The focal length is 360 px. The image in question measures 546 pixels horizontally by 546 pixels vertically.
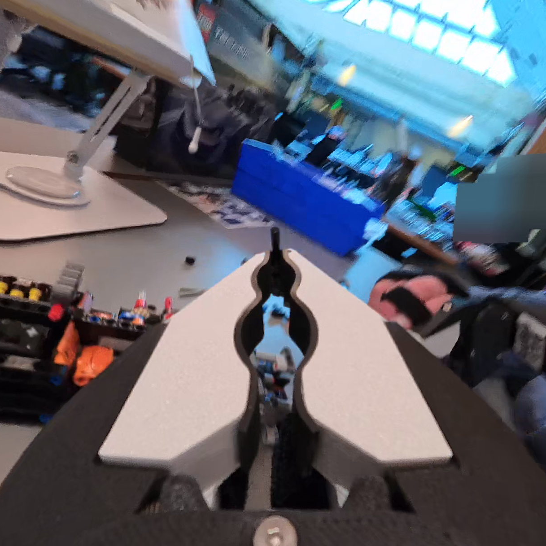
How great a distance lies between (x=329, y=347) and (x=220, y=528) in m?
0.046

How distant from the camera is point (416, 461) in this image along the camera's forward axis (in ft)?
0.200

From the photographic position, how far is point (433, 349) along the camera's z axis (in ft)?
0.897

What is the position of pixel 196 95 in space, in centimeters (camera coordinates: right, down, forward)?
(-12.5, -29.1, 61.7)

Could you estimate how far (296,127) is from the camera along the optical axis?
268.6 centimetres

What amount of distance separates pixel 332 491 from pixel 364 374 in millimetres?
142

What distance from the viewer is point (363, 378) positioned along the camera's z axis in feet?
0.253

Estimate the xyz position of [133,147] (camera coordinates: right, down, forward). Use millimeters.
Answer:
(-225, -201, 603)

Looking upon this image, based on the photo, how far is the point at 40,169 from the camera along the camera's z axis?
39.4 cm

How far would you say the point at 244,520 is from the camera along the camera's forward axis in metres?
0.050

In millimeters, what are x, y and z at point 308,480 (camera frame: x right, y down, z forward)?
(20, 115, 193)

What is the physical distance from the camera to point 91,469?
60 millimetres

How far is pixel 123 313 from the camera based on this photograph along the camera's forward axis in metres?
0.225

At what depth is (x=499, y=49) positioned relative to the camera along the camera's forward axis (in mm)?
5091
